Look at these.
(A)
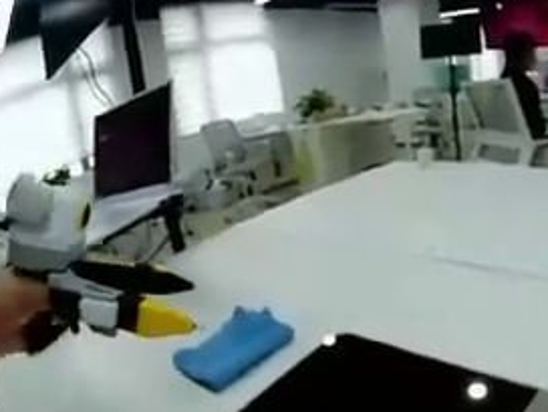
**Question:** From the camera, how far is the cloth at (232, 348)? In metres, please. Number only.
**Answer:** 0.41

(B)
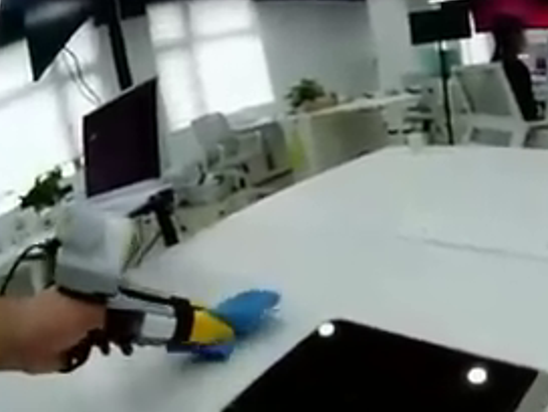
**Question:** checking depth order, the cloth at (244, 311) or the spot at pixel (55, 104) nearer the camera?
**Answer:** cloth at (244, 311)

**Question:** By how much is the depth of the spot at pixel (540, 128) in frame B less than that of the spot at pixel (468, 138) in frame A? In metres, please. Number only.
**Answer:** 1.88

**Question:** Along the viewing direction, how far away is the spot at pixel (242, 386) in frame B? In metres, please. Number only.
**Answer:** 0.35

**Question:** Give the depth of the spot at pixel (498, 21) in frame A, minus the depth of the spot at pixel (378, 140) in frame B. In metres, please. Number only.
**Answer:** -1.83

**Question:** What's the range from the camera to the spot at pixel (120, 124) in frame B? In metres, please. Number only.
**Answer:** 0.94

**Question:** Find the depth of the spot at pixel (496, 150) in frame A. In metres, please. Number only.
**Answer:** 2.11

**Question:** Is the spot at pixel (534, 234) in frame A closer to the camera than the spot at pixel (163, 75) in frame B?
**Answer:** Yes.

